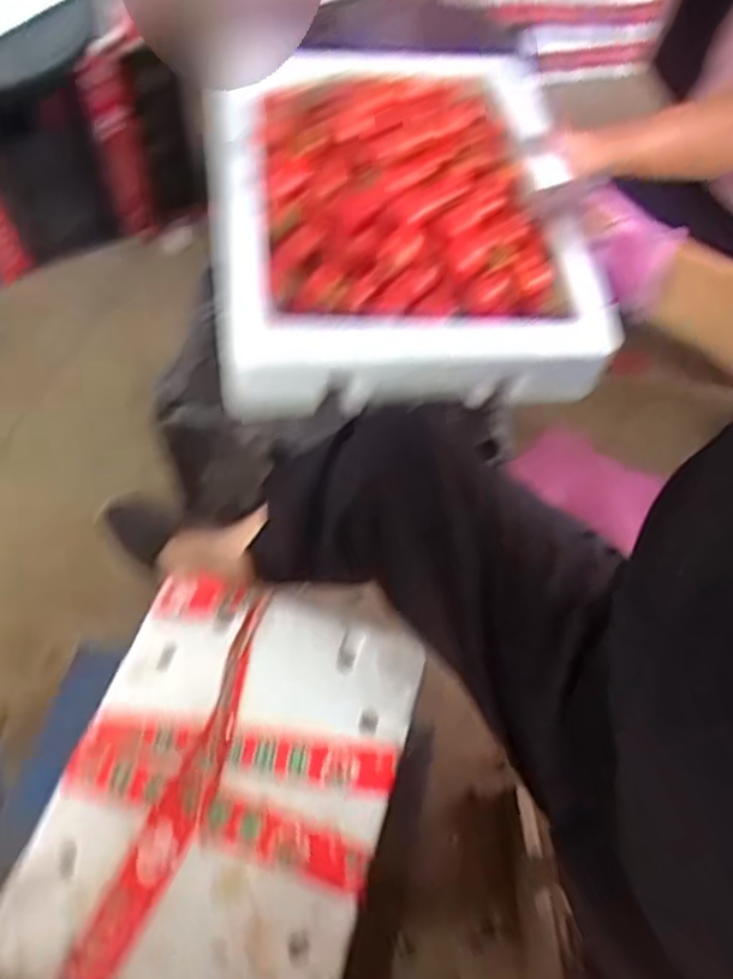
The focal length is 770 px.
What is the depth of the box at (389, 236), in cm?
59.9
